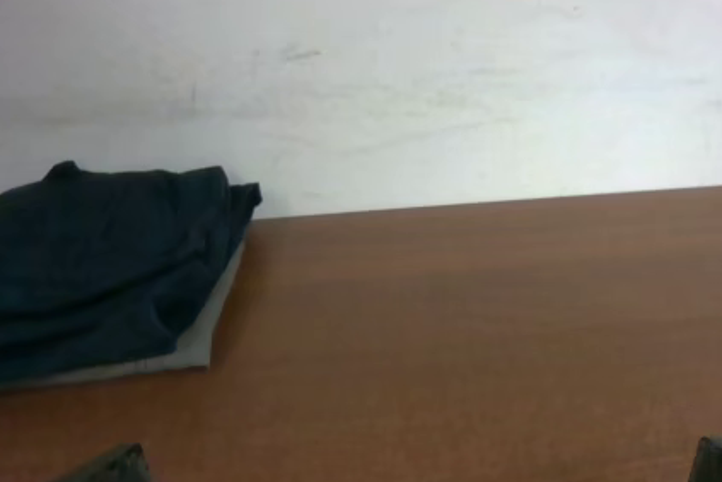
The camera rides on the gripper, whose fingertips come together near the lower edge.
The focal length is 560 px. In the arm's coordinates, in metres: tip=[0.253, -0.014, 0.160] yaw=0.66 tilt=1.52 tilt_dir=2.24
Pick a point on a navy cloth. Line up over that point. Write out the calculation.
Navy cloth: pixel (57, 282)
Spot straight below the gripper: below the picture
Error right in the picture ≈ -0.287 m
Error up in the picture ≈ 0.296 m
Picture right, in the arm's axes = (cos(yaw), sin(yaw)) = (cos(0.66), sin(0.66)) = (0.790, 0.613)
Picture up, in the arm's axes = (-sin(yaw), cos(yaw)) = (-0.613, 0.790)
Move = error right * picture right + error up * picture up = -0.287 * (0.790, 0.613) + 0.296 * (-0.613, 0.790) = (-0.408, 0.058) m
Target = tip + move = (0.253, -0.014) + (-0.408, 0.058) = (-0.155, 0.044) m
Length of the move = sqrt((-0.408)^2 + 0.058^2) = 0.412 m
Lined up before the move (within 0.02 m)? 0.412 >= 0.02, so no
